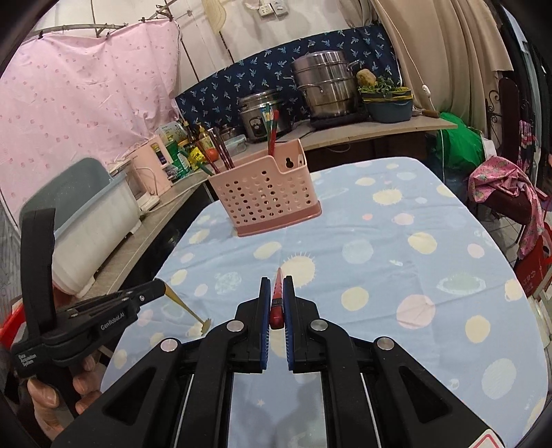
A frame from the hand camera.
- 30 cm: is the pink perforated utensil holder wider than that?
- No
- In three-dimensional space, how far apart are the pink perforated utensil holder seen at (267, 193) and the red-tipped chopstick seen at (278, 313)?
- 31.1 cm
